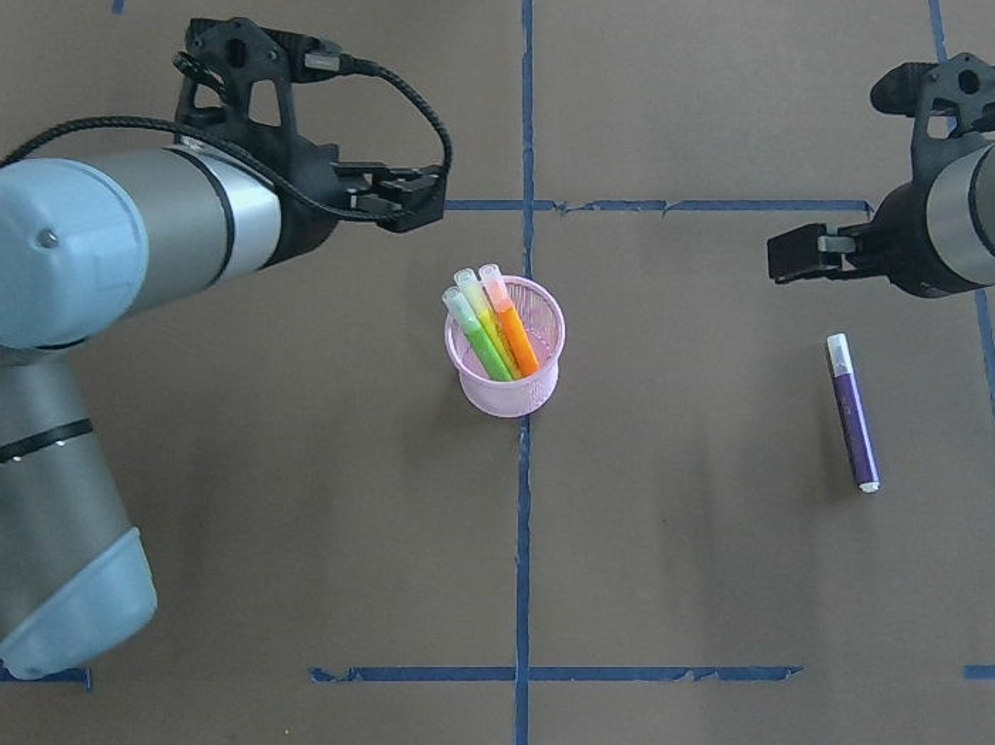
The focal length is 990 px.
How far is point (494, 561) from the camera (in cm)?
78.7
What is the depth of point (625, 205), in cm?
89.9
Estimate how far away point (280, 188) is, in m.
0.535
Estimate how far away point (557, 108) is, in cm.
93.5
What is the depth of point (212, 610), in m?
0.769
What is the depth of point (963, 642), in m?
0.766
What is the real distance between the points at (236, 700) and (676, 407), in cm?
41.1
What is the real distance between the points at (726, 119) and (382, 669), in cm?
56.9
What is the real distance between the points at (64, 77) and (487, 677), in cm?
67.4
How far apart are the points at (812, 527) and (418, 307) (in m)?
0.375
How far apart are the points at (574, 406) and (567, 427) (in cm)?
1.9
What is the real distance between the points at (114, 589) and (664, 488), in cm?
44.5
